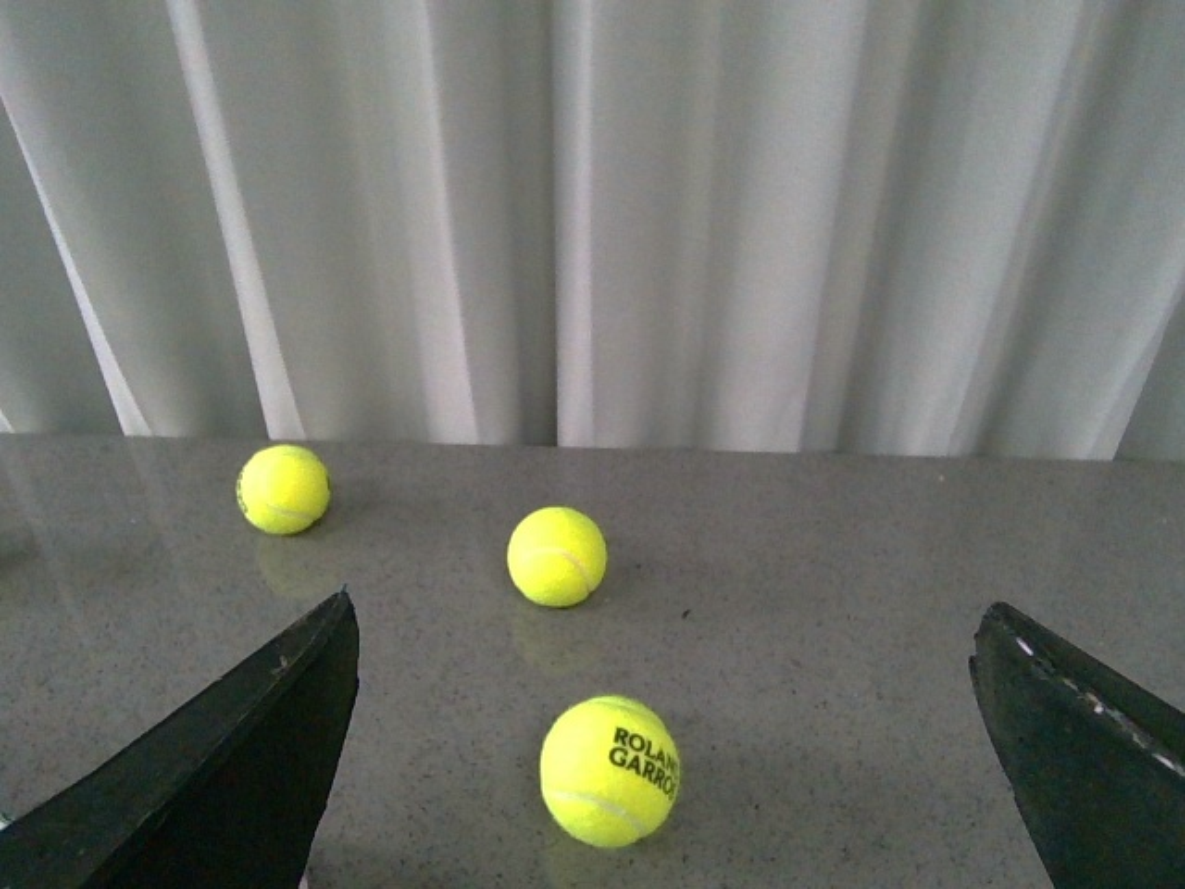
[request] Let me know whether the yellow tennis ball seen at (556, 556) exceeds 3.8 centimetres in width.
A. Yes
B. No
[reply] A
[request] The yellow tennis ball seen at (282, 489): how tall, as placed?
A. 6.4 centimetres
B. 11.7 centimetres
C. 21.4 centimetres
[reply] A
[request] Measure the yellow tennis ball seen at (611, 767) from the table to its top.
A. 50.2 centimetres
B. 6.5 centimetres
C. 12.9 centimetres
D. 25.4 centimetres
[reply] B
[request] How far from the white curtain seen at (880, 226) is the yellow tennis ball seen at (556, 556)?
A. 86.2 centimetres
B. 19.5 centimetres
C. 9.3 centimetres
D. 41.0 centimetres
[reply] D
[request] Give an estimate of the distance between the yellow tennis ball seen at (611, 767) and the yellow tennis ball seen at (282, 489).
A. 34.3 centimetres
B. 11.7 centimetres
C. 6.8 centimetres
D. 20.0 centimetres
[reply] A
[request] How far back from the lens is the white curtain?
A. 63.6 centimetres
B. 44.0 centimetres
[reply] A
